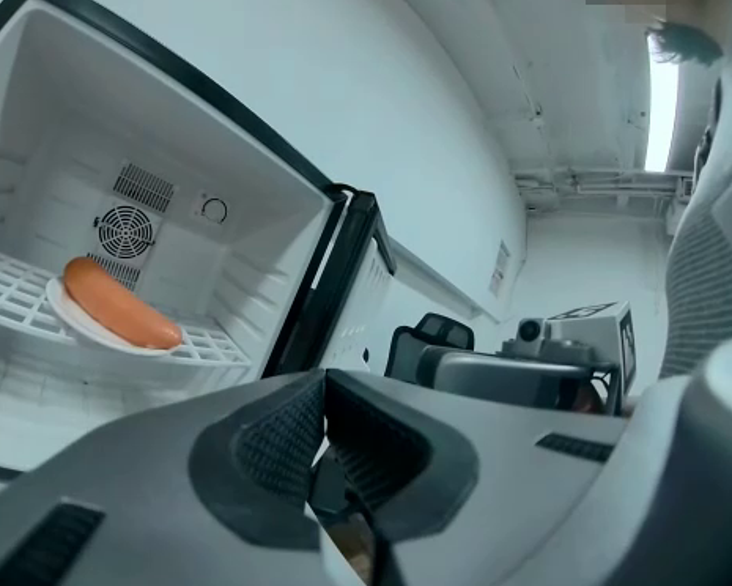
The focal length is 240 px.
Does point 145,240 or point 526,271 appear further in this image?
point 526,271

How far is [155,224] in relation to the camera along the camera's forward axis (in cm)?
26.9

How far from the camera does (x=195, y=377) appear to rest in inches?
13.67

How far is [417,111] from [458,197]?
0.709m

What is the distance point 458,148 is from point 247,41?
60.92 inches

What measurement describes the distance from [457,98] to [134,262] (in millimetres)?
2172

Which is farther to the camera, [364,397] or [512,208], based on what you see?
[512,208]

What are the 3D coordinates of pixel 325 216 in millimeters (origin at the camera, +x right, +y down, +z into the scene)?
(-51, -97, 288)

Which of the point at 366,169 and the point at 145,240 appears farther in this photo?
the point at 366,169

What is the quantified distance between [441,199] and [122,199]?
1.635m

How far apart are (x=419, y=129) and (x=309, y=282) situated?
140.3 centimetres

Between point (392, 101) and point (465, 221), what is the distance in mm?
1077

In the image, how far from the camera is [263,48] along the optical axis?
58.3cm

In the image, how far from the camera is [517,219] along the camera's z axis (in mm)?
2804

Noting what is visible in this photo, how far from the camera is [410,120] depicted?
1.161 m

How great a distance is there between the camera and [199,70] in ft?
0.366

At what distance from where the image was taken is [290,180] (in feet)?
0.796

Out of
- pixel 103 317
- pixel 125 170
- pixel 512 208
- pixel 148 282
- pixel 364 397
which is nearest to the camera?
pixel 364 397

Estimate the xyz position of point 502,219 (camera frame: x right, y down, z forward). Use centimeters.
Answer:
(151.1, -74.1, 240.4)

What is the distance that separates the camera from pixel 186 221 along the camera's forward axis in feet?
1.018

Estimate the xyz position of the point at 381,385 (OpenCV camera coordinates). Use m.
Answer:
(0.007, 0.039, 0.100)

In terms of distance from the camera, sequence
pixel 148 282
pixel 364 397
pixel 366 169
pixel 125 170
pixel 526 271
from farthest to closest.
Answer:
pixel 526 271 → pixel 366 169 → pixel 148 282 → pixel 125 170 → pixel 364 397

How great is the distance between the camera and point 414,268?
1.585 meters
